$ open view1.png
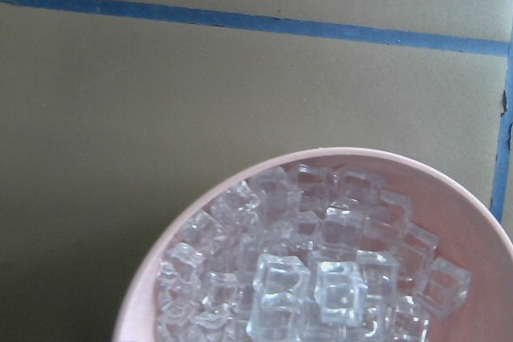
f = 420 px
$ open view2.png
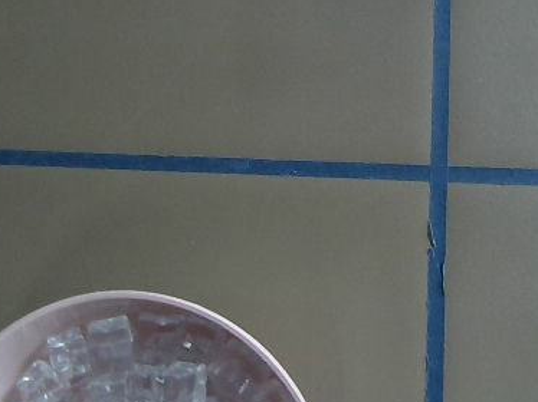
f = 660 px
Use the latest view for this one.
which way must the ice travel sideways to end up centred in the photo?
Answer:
right
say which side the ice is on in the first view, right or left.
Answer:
right
